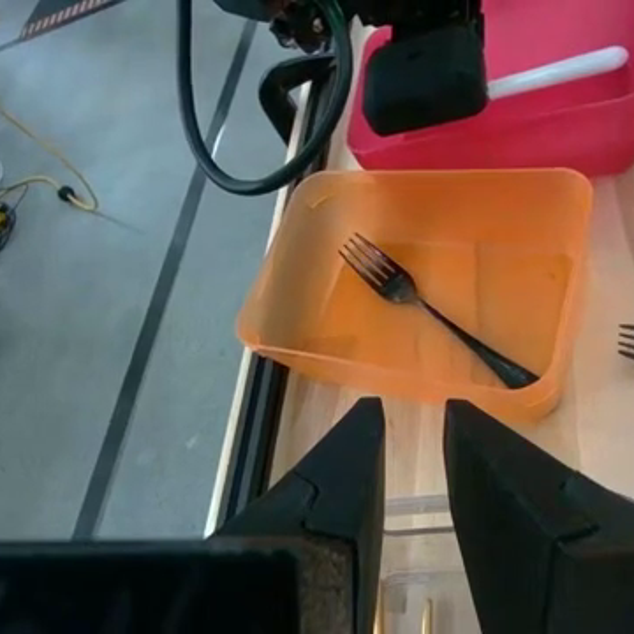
- Would a small move of the gripper to the camera's right take it farther from the dark handle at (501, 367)?
- No
- Taking max over x of the image's centre point and the dark handle, which would be picked, the centre or the object?
- The object
